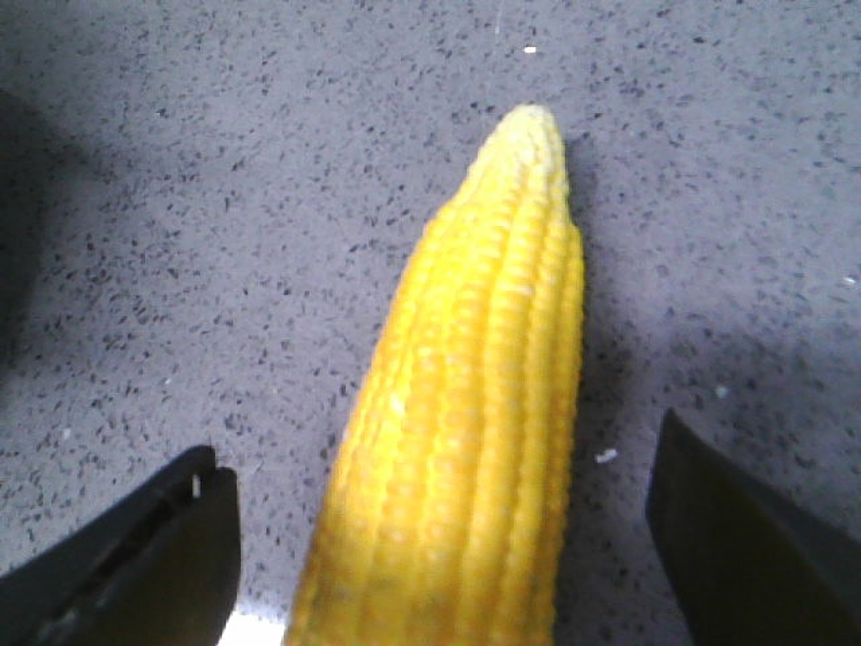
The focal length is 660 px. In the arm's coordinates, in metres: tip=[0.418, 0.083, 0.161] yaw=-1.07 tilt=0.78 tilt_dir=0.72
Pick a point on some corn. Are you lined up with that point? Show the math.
Corn: at (437, 539)
Going straight down, the gripper lands at: (446, 491)
Gap right in the picture ≈ -0.002 m
Gap up in the picture ≈ -0.008 m
Picture right, in the arm's axes = (cos(yaw), sin(yaw)) = (cos(-1.07), sin(-1.07)) = (0.480, -0.877)
Picture up, in the arm's axes = (-sin(yaw), cos(yaw)) = (0.877, 0.480)
Move = gap right × picture right + gap up × picture up = -0.002 × (0.480, -0.877) + (-0.008) × (0.877, 0.480) = (-0.008, -0.002) m
New position = tip + move = (0.418, 0.083) + (-0.008, -0.002) = (0.410, 0.081) m
Length of the move = √((-0.008)² + (-0.002)²) = 0.008 m
Lined up (within 0.02 m)? 0.008 < 0.02, so yes
